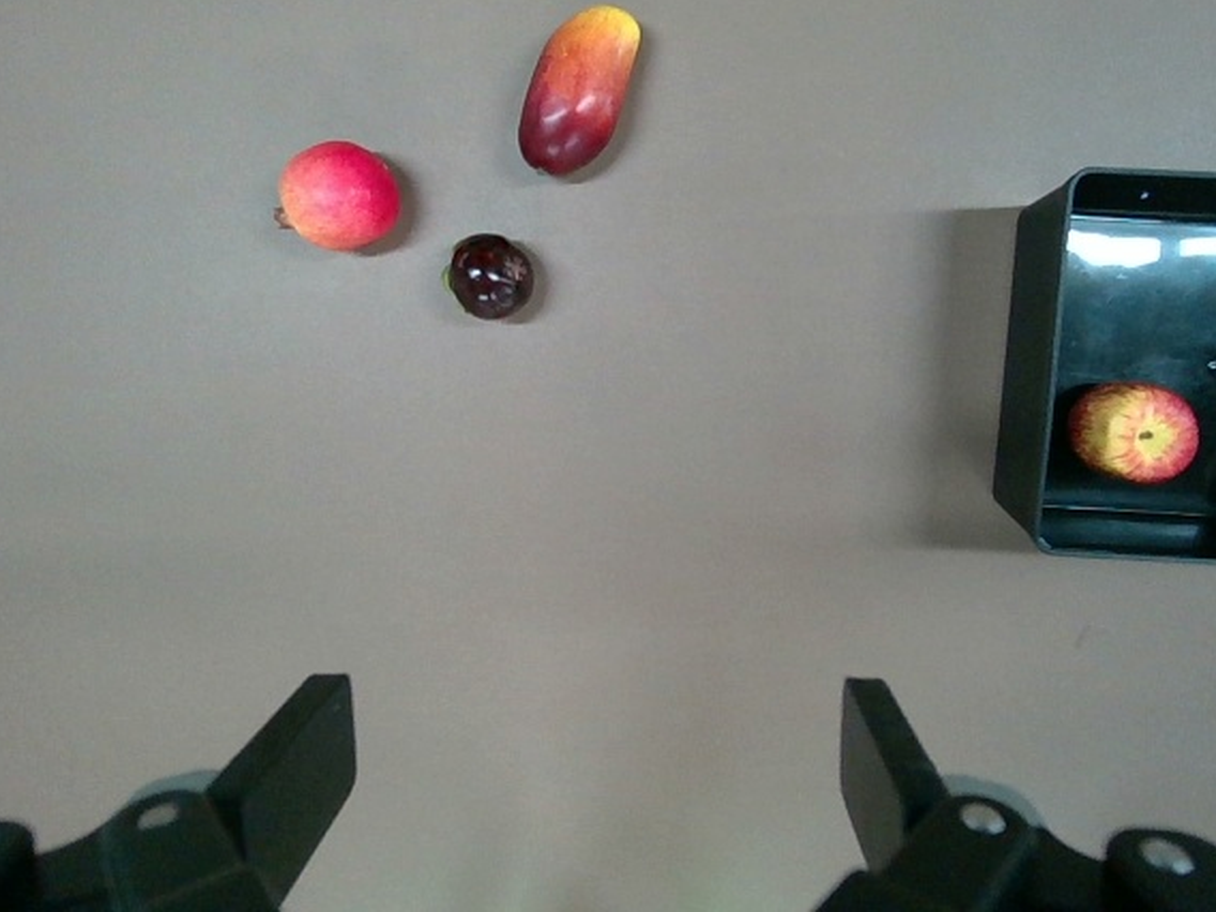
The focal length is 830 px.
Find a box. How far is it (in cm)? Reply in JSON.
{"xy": [1022, 377], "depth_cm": 56.8}
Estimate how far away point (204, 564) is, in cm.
66.3
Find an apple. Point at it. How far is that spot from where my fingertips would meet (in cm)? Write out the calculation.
Where the fingertips would meet: at (597, 721), depth ≈ 16.4 cm
Apple: at (1133, 433), depth ≈ 54.5 cm
Ahead = object depth - fingertip depth = 54.5 - 16.4 = 38.1 cm
Right of the fingertips ≈ 33.1 cm
Down from the fingertips ≈ -4.5 cm
Total distance = √(ahead² + right² + down²) = √(38.1² + 33.1² + (-4.5)²) = 50.7 cm
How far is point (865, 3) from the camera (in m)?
0.590
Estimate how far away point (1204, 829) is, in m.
0.642
